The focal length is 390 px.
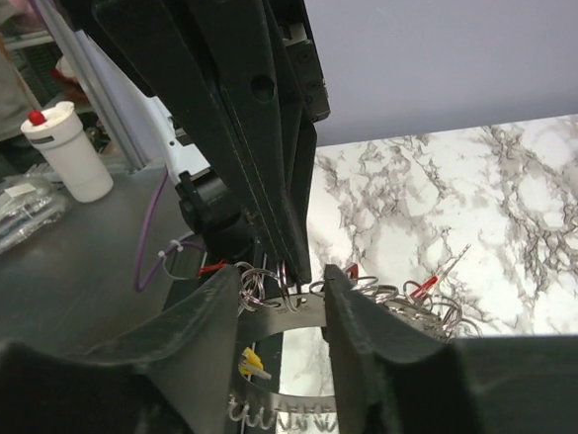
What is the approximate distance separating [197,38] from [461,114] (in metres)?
0.691

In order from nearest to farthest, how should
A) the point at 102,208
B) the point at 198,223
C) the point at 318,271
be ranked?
the point at 198,223
the point at 318,271
the point at 102,208

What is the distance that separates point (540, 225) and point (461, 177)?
0.450ft

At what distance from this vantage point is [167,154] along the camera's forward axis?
1.485ft

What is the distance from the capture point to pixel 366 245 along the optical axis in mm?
527

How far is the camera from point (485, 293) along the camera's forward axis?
1.435 ft

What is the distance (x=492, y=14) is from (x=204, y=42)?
2.097 ft

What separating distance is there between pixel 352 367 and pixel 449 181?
0.564 m

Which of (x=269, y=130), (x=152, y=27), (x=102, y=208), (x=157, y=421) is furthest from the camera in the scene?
(x=102, y=208)

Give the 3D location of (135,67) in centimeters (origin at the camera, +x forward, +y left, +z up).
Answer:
(12.7, 5.0, 4.8)

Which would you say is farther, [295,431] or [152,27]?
[295,431]

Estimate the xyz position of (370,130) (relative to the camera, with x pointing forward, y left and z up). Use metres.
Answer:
(0.741, -0.155, 0.166)

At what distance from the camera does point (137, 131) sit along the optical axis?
0.767 m

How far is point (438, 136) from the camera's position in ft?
2.247

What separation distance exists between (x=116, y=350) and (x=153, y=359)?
12 millimetres

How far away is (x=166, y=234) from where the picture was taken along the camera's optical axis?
0.625 meters

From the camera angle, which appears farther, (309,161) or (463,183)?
(463,183)

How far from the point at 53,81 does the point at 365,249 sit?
258.7 centimetres

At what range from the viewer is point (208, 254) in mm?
555

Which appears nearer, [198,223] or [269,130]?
[269,130]

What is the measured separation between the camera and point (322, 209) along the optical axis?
60.1 cm

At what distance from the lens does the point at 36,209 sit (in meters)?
0.680

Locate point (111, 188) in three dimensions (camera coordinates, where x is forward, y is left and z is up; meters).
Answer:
(0.759, 0.346, 0.056)
